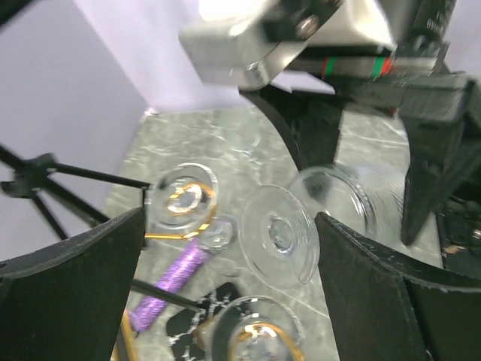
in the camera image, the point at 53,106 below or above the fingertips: above
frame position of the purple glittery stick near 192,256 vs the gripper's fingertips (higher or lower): lower
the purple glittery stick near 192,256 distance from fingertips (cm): 41
